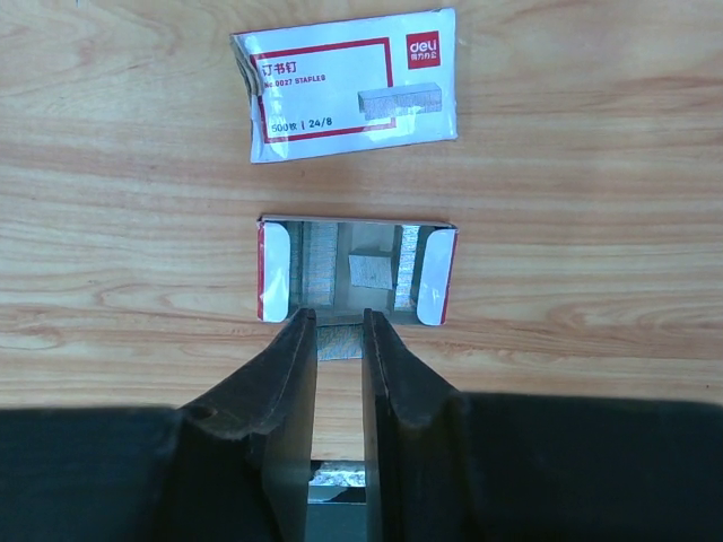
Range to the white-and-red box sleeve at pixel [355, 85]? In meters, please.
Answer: 0.149 m.
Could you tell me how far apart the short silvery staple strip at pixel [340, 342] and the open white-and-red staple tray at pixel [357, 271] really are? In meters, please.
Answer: 0.031 m.
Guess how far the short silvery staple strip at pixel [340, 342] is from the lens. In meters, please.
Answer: 0.189 m.
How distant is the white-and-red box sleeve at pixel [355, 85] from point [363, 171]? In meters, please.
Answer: 0.031 m.
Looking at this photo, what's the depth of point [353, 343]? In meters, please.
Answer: 0.189 m.
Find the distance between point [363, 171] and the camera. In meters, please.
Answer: 0.171 m.
